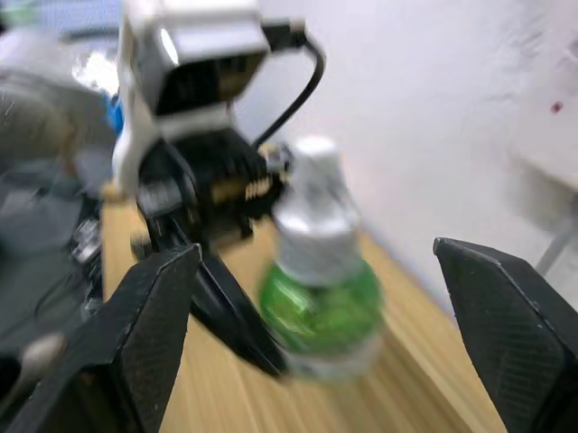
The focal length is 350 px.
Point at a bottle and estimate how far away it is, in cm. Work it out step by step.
Position in the image: (320, 295)
Opposite edges: (286, 191), (345, 376)
Span in pixels = sqrt((345 - 286)^2 + (376 - 191)^2) = 194 px
True span ≈ 6.9 cm
Depth = focal length * true span / span in pixels = 350 * 6.9 / 194 = 12.4 cm
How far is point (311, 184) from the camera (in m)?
0.11
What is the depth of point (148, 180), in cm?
16.1
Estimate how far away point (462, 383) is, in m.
0.26
